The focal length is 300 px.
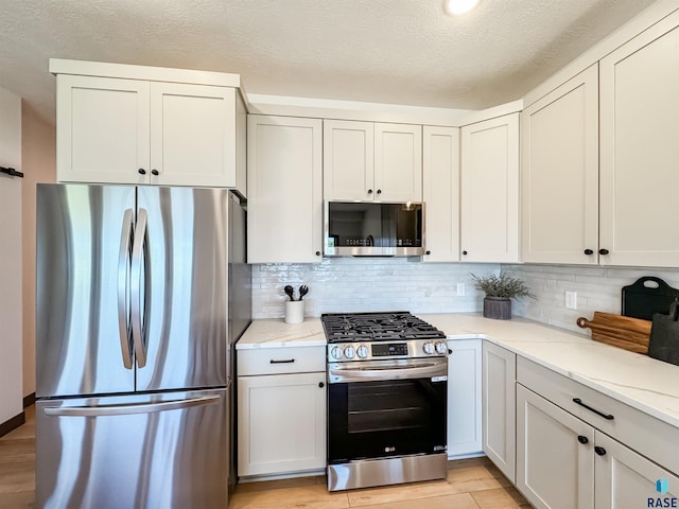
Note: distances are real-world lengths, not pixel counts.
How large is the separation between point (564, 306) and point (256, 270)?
91.2 inches

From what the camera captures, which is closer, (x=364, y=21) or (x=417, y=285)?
(x=364, y=21)

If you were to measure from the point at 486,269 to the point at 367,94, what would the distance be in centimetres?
184

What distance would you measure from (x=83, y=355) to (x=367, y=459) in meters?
1.68

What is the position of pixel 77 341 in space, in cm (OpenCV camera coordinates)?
(-132, 44, 152)

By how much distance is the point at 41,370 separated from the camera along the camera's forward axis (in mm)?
1511

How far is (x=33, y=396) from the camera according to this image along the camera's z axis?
2.84 m

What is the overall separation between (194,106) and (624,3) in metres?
2.29

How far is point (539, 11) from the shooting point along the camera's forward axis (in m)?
1.55

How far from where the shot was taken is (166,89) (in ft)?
5.57

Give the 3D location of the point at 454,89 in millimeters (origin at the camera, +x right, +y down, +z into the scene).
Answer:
(898, -1286, 2350)

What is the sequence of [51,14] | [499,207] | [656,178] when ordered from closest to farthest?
[656,178] → [51,14] → [499,207]

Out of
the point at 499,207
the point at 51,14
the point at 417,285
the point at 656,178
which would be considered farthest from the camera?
the point at 417,285

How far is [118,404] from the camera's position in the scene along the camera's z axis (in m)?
1.54

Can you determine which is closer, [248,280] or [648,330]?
[648,330]

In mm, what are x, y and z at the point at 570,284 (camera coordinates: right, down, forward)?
(1615, 212, 2109)

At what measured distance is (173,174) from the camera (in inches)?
67.8

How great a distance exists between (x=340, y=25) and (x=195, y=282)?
5.26 ft

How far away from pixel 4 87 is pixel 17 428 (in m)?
2.75

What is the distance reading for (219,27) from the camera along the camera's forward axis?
167 centimetres

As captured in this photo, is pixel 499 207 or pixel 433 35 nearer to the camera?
pixel 433 35

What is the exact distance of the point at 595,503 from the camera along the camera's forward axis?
123 cm

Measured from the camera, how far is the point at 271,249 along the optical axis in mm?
2191
